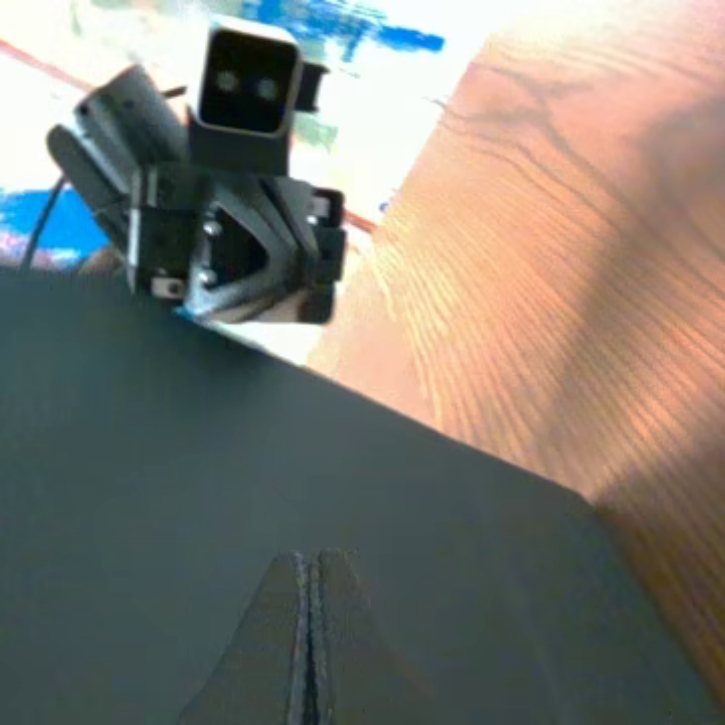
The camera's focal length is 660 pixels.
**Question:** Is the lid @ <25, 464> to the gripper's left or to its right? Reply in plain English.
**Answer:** With respect to the fingers, the lid @ <25, 464> is located on the left.

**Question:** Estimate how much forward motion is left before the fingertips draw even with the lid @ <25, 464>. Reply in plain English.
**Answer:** The along-axis distance from the fingertips to the lid @ <25, 464> works out to 8.2 cm.

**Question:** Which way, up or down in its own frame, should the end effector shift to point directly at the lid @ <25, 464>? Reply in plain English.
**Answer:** In the gripper frame, pointing straight at the lid @ <25, 464> requires the gripper to move down.

